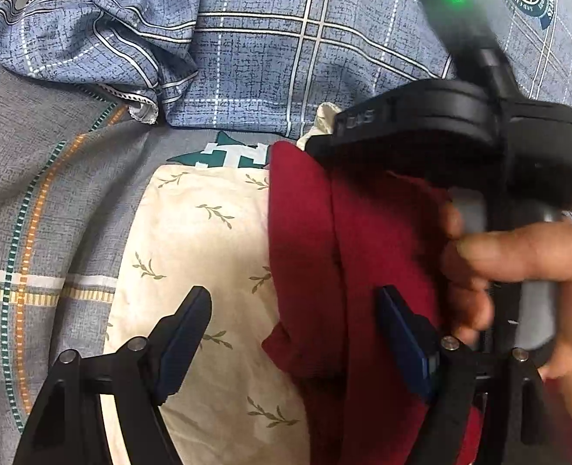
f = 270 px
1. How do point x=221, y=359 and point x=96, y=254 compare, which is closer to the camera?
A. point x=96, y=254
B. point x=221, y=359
B
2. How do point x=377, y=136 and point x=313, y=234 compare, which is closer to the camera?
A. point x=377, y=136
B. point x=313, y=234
A
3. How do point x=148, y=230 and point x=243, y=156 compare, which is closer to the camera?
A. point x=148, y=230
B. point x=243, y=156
A
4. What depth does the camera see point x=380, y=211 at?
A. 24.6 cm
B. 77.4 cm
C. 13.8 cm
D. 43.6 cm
C
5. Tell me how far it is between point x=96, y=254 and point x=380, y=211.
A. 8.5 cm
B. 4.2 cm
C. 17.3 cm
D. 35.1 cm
C
